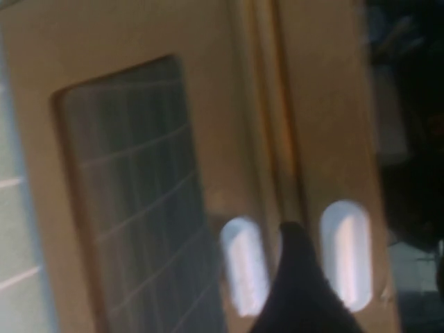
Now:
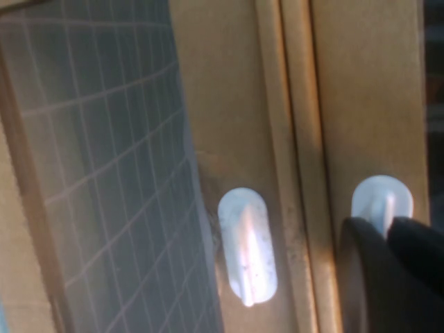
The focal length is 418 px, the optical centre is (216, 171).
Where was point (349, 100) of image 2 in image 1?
[293, 157]
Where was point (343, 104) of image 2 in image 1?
[289, 160]
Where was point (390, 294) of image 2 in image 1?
on the gripper
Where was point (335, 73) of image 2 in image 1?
[281, 138]
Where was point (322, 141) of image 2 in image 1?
[278, 187]
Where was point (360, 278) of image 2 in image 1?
on the gripper
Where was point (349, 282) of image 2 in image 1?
on the gripper
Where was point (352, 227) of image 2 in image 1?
on the gripper
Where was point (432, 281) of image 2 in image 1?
on the gripper
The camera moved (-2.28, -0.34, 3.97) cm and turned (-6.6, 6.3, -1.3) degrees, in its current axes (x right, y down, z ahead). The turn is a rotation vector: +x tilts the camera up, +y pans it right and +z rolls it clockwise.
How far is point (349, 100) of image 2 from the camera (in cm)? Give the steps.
Match in image 1: (293, 157)
Lens distortion: small
Corrected for the turn = (293, 157) rotated by (6.6, -6.3, 1.3) degrees = (248, 110)
Disparity in x = 248 - 349 = -101 px
Pixels from centre = 248 - 216 = 32 px
Depth = (focal length × move right - pixels from centre × move ahead) / disparity = (418 × (-2.28) - 32 × 3.97) / (-101) = (-953.04 - 127.04) / (-101) = -1080.08 / (-101) = 10.7 cm
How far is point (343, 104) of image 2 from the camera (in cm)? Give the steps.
Match in image 1: (289, 160)
Lens distortion: small
Corrected for the turn = (289, 160) rotated by (6.6, -6.3, 1.3) degrees = (244, 113)
Disparity in x = 244 - 343 = -99 px
Pixels from centre = 244 - 216 = 28 px
Depth = (focal length × move right - pixels from centre × move ahead) / disparity = (418 × (-2.28) - 28 × 3.97) / (-99) = (-953.04 - 111.16) / (-99) = -1064.2 / (-99) = 10.7 cm
